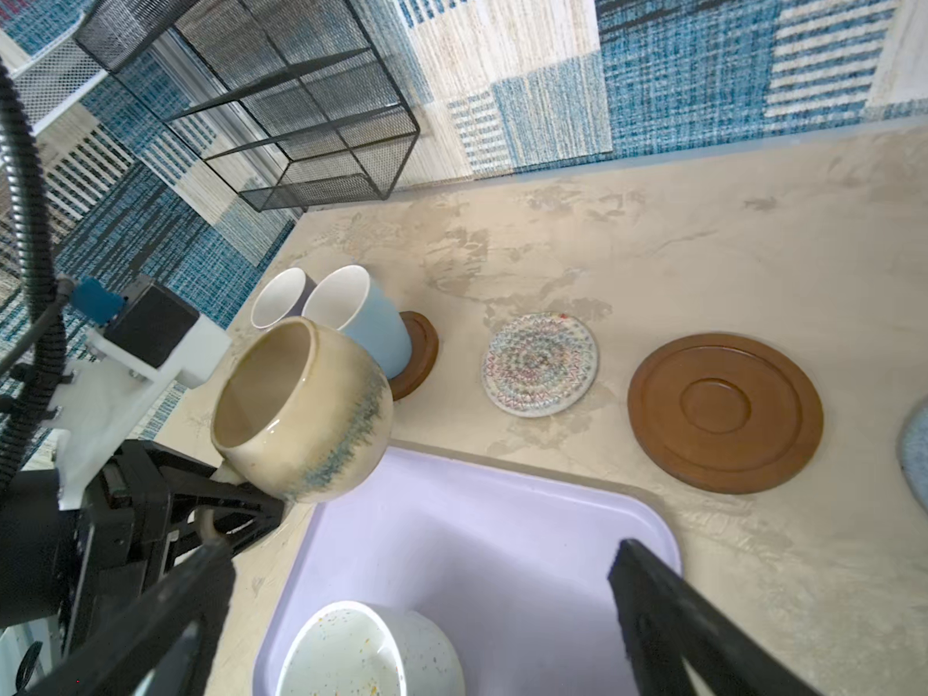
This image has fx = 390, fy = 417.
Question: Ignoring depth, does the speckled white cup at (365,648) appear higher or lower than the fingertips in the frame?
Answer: Lower

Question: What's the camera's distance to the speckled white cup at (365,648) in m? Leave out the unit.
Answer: 0.29

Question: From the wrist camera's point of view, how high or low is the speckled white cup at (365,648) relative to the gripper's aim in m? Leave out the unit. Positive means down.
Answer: +0.23

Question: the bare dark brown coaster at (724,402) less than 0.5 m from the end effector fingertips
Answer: Yes

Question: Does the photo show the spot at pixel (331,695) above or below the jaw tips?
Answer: Below

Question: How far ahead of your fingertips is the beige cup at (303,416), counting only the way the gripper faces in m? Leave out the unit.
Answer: 0.11

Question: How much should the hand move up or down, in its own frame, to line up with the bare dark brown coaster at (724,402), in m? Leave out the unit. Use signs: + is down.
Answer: +0.07

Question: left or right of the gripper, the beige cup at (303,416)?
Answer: left

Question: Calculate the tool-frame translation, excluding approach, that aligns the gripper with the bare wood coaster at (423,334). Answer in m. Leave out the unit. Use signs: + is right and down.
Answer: (+0.01, +0.11)

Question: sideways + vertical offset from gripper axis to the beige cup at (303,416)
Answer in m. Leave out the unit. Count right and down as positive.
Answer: (-0.06, +0.04)

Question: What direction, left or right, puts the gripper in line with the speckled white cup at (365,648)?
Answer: left

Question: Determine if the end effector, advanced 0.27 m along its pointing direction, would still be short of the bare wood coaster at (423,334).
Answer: Yes

